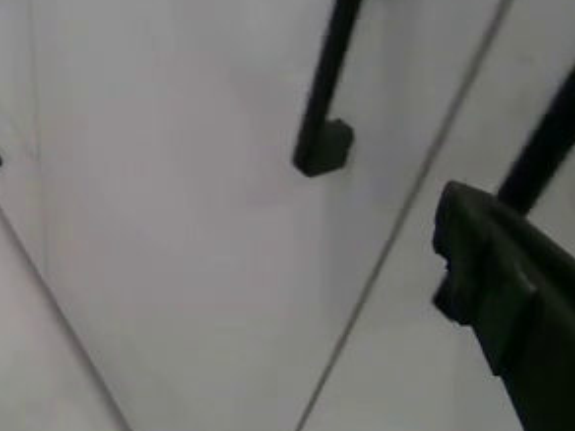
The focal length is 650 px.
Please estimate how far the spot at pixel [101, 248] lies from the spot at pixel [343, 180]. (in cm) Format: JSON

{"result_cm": 34.0}

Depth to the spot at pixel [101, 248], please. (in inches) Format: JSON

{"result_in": 22.0}

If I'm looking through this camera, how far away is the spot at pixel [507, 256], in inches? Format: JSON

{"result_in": 4.2}

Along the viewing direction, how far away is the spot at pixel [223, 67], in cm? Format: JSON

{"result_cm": 32.1}

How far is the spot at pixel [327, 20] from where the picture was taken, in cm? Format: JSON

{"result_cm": 25.6}

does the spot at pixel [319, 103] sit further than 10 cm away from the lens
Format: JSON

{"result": true}

